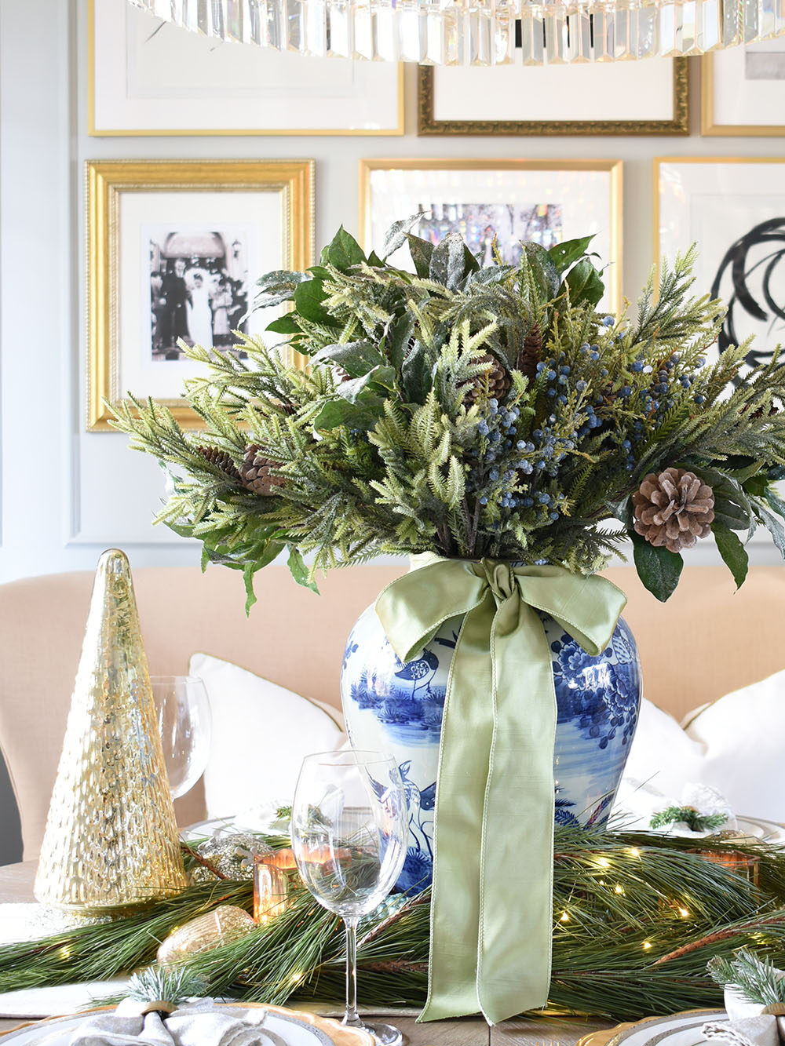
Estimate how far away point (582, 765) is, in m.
1.085
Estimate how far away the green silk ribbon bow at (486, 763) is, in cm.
100.5
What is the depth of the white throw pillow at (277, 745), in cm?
220.3
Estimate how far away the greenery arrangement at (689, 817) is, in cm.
141.9
